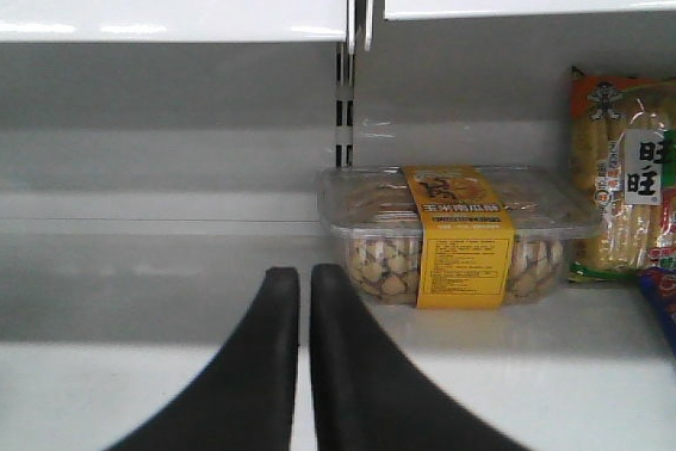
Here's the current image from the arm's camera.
- distance camera to the yellow label near [456, 235] (cm): 48.2
- the yellow label near [456, 235] lateral side: right
